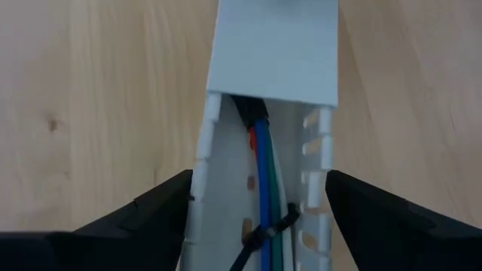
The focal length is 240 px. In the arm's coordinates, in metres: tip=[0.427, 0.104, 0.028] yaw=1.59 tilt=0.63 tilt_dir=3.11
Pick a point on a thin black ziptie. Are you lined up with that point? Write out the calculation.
Thin black ziptie: pixel (273, 229)
Spot straight below the gripper: (263, 182)
Gap right in the image ≈ 0.005 m
Gap up in the image ≈ -0.021 m
Image right, in the arm's axes = (cos(yaw), sin(yaw)) = (cos(1.59), sin(1.59)) = (-0.019, 1.000)
Image up, in the arm's axes = (-sin(yaw), cos(yaw)) = (-1.000, -0.019)
Move = gap right × image right + gap up × image up = 0.005 × (-0.019, 1.000) + (-0.021) × (-1.000, -0.019) = (0.021, 0.005) m
Goal = tip + move = (0.427, 0.104) + (0.021, 0.005) = (0.448, 0.109) m
Length of the move = √(0.021² + 0.005²) = 0.022 m
Lined up (within 0.02 m)? 0.022 ≥ 0.02, so no
